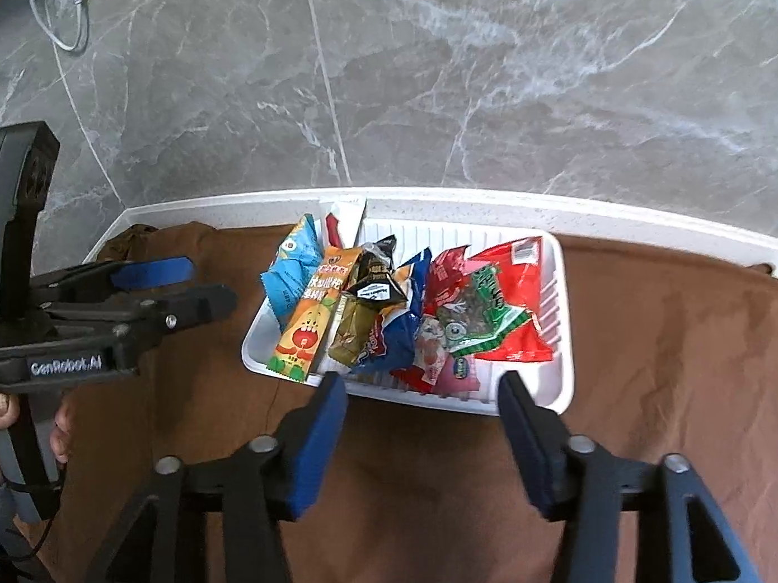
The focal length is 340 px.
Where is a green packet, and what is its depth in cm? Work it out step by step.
Pixel: (476, 320)
Opposite edges: (445, 339), (502, 296)
Size in pixels = √((502 - 445)² + (339 - 296)²) = 71 px
Physical size ≈ 5.3 cm
Depth = focal length × physical size / size in pixels = 340 × 5.3 / 71 = 25.4 cm
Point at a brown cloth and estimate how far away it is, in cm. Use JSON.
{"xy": [423, 530], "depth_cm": 20.0}
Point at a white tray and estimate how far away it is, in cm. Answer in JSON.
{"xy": [551, 381], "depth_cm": 25.0}
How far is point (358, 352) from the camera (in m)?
0.264
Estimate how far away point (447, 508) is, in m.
0.210
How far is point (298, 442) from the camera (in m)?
0.077
